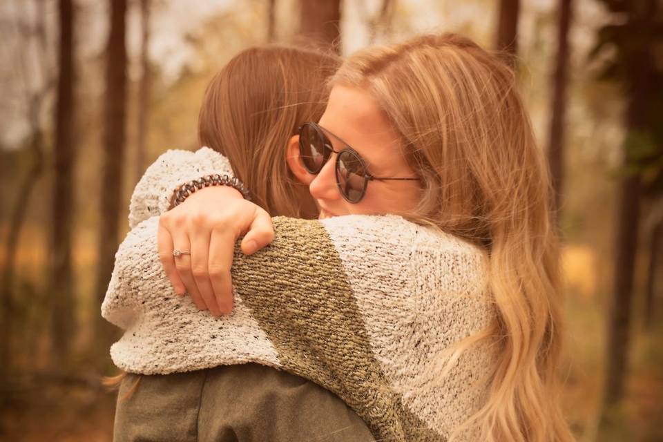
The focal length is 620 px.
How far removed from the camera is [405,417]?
1460 millimetres

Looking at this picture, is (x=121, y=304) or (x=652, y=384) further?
(x=652, y=384)

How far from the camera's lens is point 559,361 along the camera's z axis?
6.48 ft

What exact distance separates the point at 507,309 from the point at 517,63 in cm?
128

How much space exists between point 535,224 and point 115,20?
16.7 feet

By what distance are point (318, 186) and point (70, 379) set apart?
4277 millimetres

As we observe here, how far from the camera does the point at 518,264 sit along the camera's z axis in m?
1.78

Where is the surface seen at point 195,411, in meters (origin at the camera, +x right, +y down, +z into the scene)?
(-0.31, 0.44, 1.42)

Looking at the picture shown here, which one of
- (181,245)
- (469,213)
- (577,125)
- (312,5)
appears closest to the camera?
(181,245)

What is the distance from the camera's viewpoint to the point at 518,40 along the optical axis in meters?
4.00

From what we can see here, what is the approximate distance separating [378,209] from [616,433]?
240 inches

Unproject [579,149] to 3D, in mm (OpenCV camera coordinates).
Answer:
(5609, -1615, 14039)

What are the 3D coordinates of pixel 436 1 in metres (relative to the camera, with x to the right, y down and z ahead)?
(1.25, -2.63, 7.44)

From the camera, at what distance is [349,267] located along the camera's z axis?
1.40 m

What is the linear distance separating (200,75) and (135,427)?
7.17m

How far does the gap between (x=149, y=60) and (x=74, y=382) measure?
15.0 ft

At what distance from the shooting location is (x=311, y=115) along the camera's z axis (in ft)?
6.48

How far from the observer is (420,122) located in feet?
5.49

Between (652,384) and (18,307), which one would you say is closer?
(18,307)

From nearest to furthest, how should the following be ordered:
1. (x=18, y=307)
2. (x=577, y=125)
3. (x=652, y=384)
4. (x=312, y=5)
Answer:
(x=312, y=5), (x=18, y=307), (x=652, y=384), (x=577, y=125)

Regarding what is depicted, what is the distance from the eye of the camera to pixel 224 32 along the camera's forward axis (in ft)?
27.2

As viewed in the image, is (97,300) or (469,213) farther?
(97,300)

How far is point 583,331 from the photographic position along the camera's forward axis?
12.3 m
